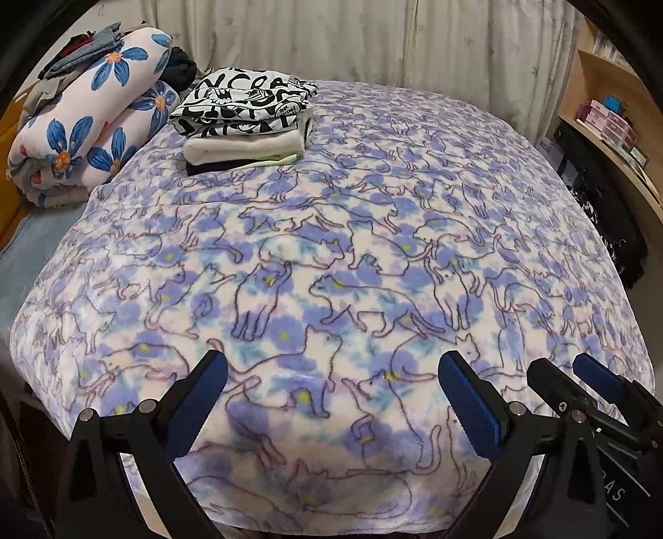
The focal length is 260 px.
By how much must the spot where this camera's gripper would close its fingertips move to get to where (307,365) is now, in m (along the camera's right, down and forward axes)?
(-0.025, 0.059, 0.139)

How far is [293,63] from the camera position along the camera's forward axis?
40.55 inches

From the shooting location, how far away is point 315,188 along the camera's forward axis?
0.475 meters

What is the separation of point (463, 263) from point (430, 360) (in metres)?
0.179

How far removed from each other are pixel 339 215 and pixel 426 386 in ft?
0.995

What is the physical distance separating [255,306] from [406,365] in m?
0.197

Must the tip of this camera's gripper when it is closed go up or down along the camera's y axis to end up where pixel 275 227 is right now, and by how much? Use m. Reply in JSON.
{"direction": "up", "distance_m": 0.121}

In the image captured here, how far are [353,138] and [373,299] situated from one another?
1.639ft

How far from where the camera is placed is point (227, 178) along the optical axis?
506mm

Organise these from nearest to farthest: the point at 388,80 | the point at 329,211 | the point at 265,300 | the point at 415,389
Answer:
the point at 415,389 < the point at 265,300 < the point at 329,211 < the point at 388,80

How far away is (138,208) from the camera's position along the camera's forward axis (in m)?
0.432

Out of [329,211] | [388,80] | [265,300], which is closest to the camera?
[265,300]

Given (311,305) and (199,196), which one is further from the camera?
(199,196)

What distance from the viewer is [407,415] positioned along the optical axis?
22.7cm

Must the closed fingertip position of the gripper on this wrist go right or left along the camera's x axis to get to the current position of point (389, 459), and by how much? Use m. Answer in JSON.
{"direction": "right", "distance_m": 0.058}

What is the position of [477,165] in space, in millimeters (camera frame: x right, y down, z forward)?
(425, -329, 590)

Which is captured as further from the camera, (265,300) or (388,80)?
(388,80)

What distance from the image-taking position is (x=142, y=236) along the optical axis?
38.2 cm

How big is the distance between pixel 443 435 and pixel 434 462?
0.101 ft

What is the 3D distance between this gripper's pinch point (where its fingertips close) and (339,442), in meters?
0.146

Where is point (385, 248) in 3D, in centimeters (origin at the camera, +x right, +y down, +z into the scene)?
(8.6, -5.0, 38.7)

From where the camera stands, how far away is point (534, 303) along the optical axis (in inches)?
12.26

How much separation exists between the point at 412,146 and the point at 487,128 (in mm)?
573

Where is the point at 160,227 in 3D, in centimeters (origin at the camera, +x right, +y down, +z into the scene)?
(-32.1, -10.0, 39.6)

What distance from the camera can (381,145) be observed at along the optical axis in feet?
1.963

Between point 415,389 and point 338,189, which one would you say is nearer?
point 415,389

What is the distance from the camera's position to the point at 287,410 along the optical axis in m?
0.230
